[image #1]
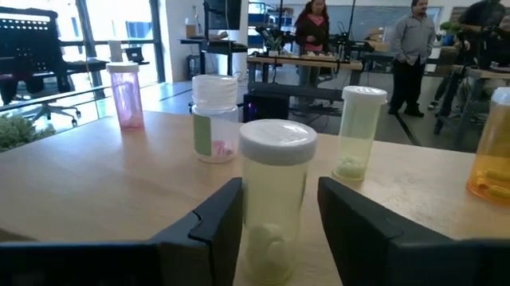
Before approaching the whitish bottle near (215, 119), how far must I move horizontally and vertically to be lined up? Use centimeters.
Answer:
left 4.3, up 0.8
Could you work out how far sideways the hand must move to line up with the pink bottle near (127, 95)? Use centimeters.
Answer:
left 13.7
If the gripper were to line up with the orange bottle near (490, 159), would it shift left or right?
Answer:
right
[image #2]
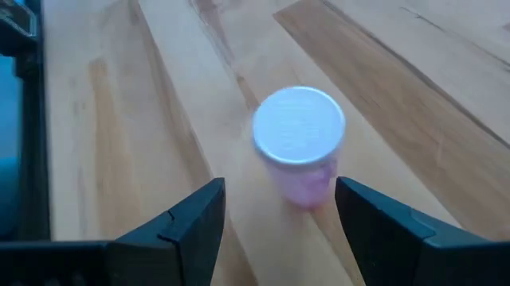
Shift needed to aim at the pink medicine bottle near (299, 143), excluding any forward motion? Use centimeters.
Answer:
right 0.0, up 3.1
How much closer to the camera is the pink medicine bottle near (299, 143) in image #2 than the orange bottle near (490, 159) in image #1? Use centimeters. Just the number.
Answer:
9.0
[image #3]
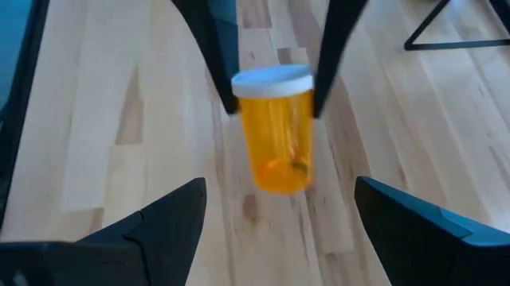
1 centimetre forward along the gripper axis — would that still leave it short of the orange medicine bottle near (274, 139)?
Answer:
Yep
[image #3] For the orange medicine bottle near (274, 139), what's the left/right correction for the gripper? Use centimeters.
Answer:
left 0.3
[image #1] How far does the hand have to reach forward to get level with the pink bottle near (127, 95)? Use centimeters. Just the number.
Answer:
14.8
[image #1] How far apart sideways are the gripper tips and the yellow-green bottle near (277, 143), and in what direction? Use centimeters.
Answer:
left 0.5
